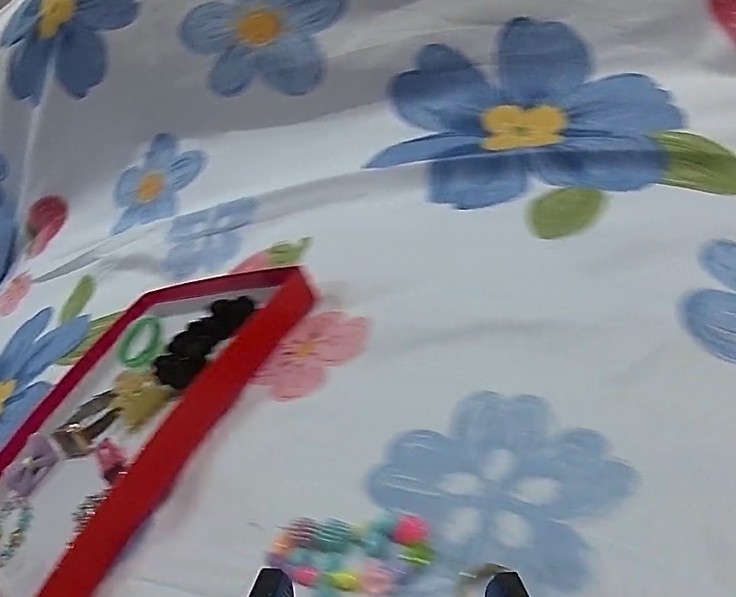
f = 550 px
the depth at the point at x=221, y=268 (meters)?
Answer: Close to 0.506 meters.
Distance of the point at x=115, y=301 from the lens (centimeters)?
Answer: The camera is 54.3 centimeters from the point at x=115, y=301.
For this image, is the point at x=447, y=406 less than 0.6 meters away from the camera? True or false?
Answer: true
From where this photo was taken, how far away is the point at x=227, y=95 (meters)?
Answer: 0.583 meters.
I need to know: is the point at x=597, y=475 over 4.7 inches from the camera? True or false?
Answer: true
